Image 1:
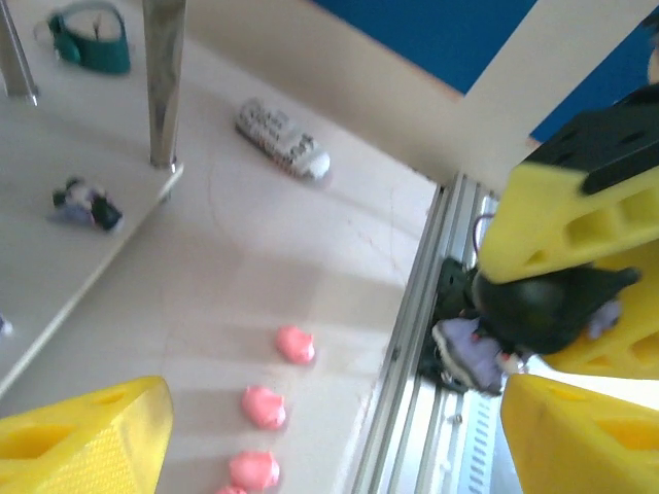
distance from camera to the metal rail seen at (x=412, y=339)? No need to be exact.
52 cm
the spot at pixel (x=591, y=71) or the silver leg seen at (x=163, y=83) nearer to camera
the silver leg seen at (x=163, y=83)
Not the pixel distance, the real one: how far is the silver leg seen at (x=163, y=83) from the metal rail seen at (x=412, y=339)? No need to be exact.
41 cm
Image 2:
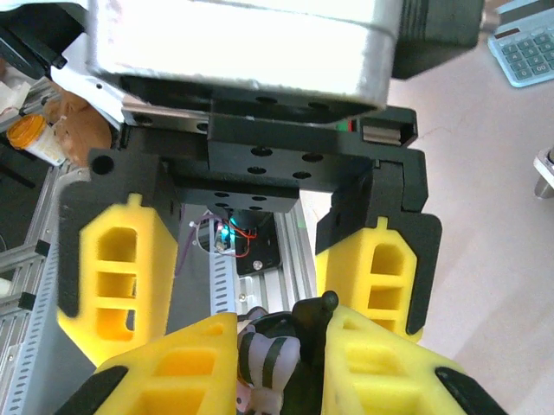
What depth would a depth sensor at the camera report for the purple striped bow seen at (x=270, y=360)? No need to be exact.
8 cm
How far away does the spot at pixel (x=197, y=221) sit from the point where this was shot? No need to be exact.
59 cm
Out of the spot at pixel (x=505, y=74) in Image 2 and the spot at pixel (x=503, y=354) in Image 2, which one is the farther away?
the spot at pixel (x=505, y=74) in Image 2
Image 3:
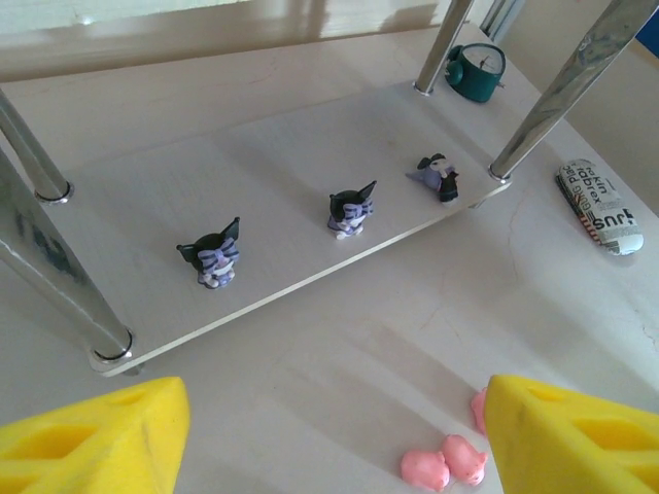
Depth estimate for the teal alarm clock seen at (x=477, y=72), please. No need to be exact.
64 cm
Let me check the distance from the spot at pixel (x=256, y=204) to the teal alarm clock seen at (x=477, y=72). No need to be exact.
45 cm
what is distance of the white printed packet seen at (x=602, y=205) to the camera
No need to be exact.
57 cm
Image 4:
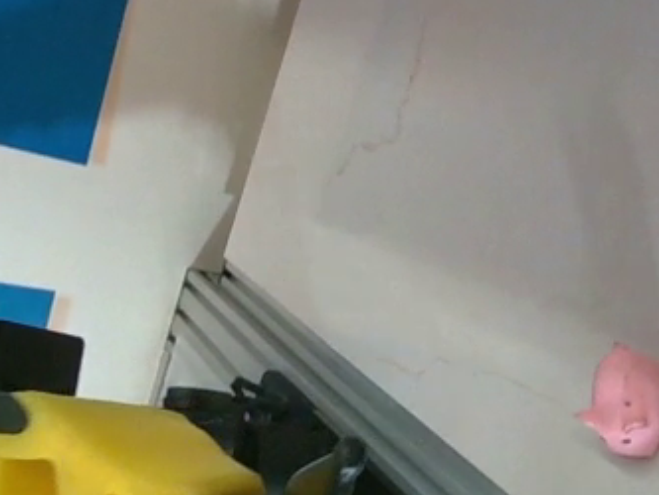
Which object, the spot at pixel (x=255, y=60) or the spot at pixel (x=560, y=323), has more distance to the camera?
the spot at pixel (x=255, y=60)
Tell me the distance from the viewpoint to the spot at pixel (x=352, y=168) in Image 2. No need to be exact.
11 cm
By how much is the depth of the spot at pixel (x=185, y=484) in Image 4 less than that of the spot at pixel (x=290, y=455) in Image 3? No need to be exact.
24 cm
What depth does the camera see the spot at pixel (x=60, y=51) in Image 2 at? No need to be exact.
34 cm
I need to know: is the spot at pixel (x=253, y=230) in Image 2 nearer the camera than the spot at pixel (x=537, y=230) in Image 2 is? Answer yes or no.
no
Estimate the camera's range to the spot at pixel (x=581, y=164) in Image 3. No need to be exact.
61 cm
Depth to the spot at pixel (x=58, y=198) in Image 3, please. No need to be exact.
36 cm
